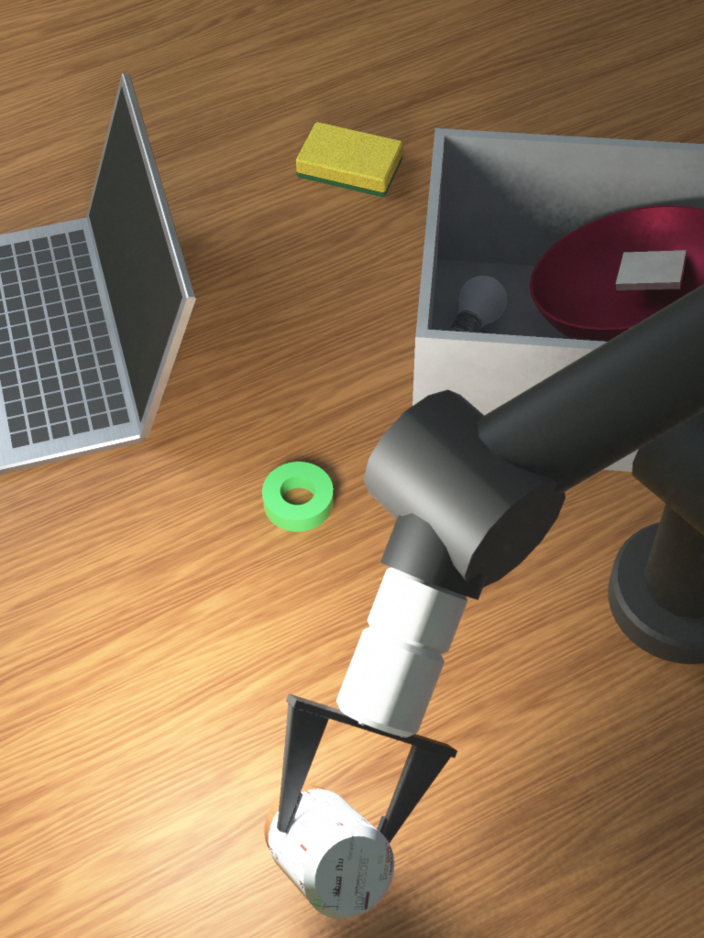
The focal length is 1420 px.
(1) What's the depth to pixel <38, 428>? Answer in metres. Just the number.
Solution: 1.33
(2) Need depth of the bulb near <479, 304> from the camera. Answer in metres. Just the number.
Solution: 1.38
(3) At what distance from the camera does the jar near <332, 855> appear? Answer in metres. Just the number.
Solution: 0.94
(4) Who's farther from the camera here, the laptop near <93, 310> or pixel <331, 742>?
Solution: laptop near <93, 310>
